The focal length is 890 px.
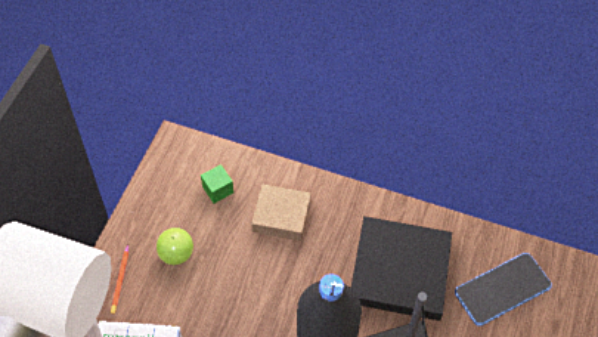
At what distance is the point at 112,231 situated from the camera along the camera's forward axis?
155.1 cm

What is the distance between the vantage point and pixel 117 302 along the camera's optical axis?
1476mm

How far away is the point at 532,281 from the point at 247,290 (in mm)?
474

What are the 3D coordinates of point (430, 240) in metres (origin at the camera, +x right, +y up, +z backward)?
(0.222, -0.121, -1.514)

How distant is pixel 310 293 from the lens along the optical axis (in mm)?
1207

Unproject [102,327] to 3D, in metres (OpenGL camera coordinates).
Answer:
(-0.300, -0.242, -1.376)

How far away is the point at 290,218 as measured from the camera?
1532mm

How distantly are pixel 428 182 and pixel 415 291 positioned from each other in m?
1.27

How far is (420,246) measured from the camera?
1.51 m

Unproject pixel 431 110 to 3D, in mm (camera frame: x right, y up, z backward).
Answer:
(425, 186, -2849)

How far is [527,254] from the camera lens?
1.52 metres

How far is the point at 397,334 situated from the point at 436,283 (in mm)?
108

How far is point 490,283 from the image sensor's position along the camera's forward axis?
4.911ft

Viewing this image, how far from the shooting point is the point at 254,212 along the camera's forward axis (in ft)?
5.05

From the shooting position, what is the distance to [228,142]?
1.65 metres

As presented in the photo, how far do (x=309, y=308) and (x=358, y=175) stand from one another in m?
1.53
